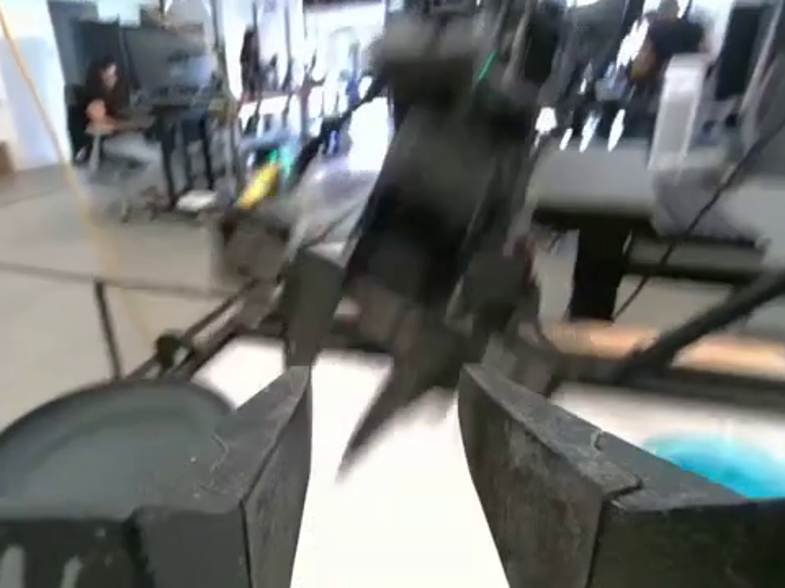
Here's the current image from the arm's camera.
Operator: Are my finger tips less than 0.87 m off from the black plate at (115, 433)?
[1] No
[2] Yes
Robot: [2]
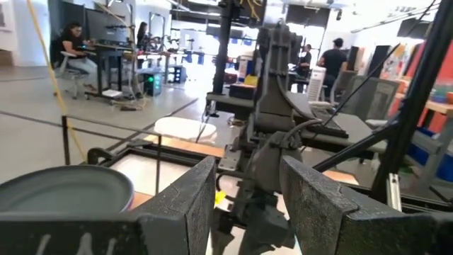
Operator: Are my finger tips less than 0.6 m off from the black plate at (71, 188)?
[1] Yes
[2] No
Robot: [1]
